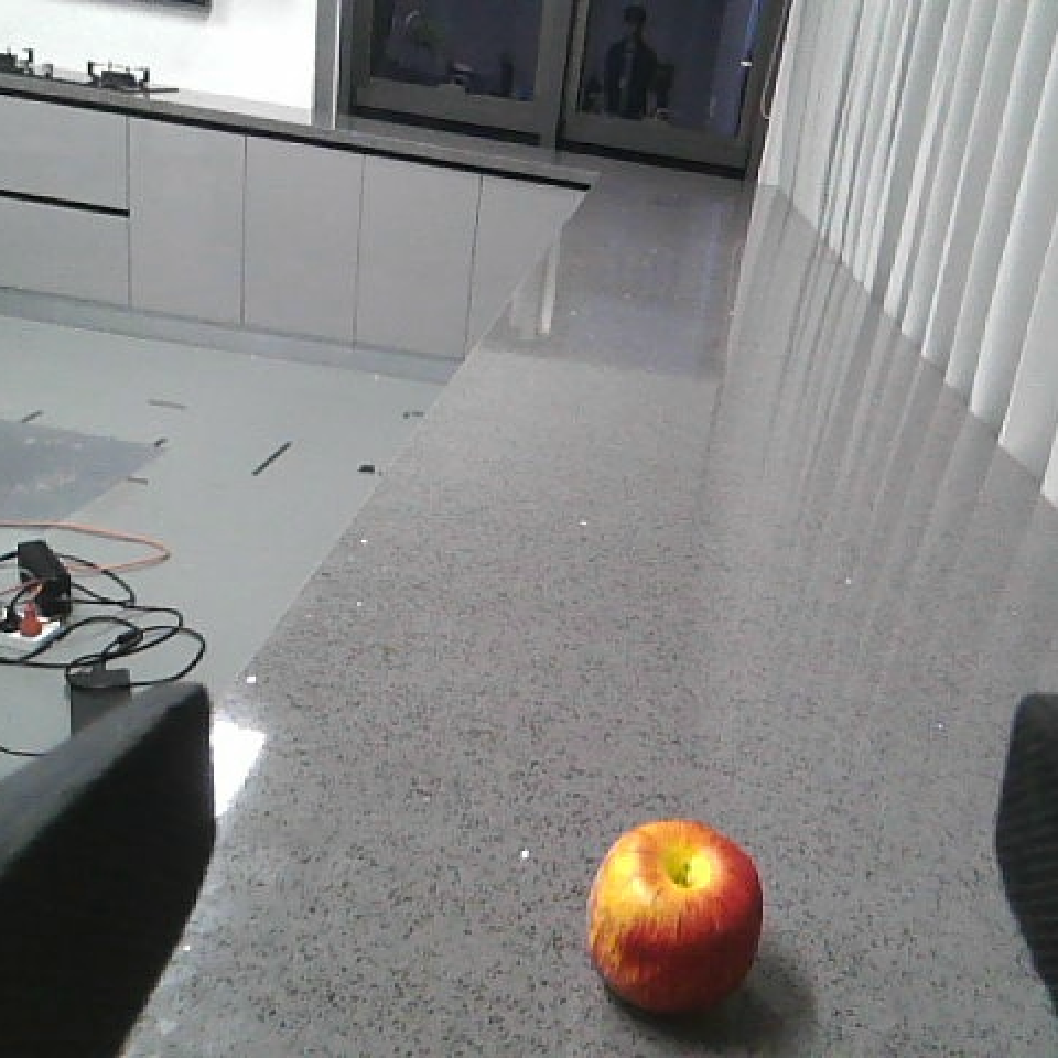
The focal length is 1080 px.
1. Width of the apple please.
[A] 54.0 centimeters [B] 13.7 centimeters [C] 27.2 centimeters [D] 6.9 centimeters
D
